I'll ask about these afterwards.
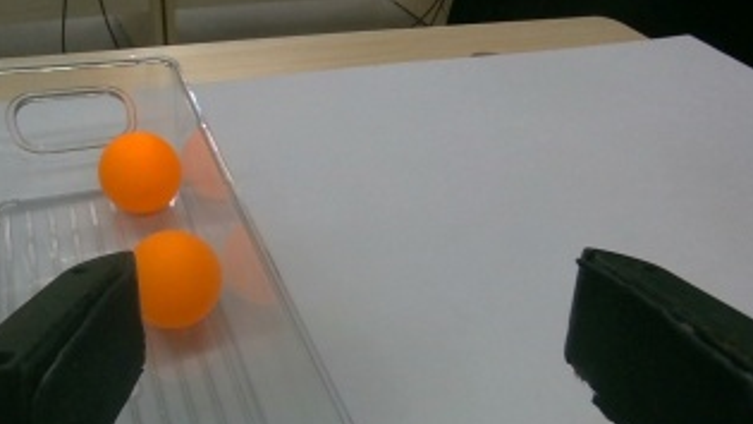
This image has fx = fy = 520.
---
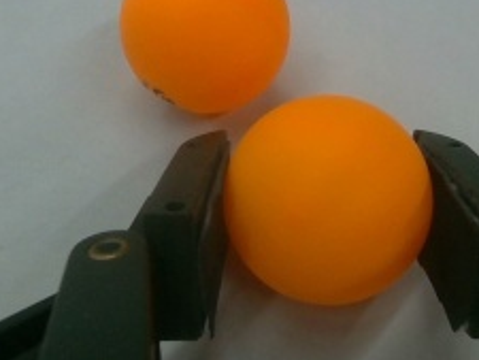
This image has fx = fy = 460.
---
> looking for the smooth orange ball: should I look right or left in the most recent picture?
Right.
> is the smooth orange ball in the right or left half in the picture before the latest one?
Left.
